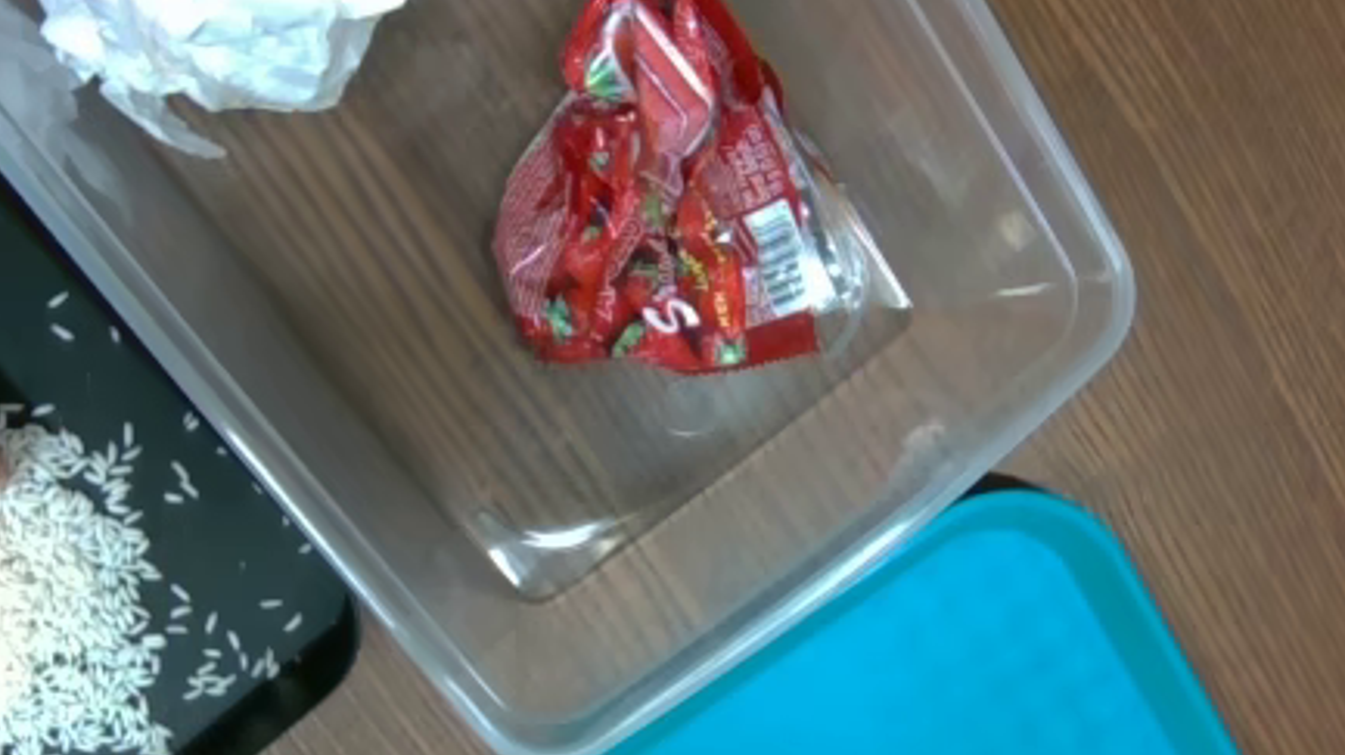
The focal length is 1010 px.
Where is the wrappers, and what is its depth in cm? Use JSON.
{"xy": [663, 215], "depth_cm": 28.5}
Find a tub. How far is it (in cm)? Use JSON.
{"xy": [1076, 225], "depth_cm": 23.2}
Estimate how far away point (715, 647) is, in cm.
23.4
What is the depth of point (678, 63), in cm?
26.7
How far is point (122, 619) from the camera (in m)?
0.30
